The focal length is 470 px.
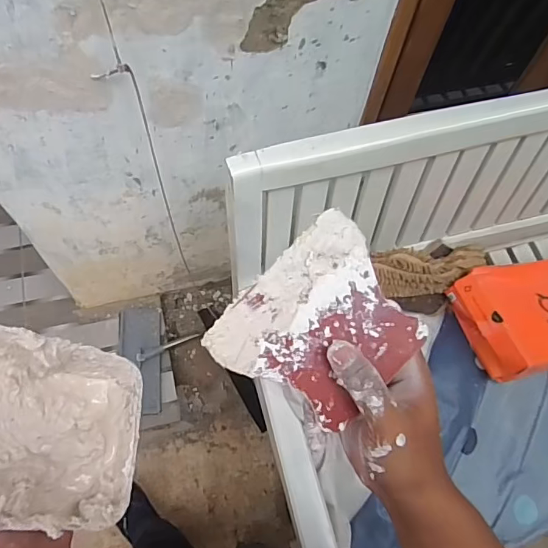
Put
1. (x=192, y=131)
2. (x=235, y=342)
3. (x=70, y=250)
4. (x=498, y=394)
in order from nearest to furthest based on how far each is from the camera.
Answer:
(x=235, y=342) < (x=192, y=131) < (x=498, y=394) < (x=70, y=250)

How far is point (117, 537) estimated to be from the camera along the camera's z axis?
1.280 metres

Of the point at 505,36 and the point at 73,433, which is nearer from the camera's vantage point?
the point at 73,433

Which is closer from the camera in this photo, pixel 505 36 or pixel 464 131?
pixel 464 131

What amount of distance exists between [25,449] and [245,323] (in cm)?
16.9

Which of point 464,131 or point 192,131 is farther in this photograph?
point 192,131

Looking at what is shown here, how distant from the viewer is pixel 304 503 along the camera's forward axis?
0.846m

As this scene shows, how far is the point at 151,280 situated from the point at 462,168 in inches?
36.34

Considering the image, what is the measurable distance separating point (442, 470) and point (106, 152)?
2.690ft

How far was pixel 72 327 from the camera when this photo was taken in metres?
1.434

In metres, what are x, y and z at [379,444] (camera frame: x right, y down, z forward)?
(0.064, 0.103, 0.286)

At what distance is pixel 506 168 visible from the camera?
966mm

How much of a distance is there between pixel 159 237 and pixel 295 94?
0.530 metres

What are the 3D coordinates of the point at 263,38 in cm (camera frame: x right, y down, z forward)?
(-1.8, -38.6, 77.3)

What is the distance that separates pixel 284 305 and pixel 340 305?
0.036 meters

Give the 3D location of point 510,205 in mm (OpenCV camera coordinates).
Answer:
(538, -156, 1095)

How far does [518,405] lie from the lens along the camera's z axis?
3.381 ft

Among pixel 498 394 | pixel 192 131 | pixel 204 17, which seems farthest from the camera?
pixel 498 394

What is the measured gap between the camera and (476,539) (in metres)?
0.318

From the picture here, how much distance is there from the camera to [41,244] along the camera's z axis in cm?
112.3

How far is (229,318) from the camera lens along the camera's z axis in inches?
11.72

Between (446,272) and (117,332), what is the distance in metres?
0.982

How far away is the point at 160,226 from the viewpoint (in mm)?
1183
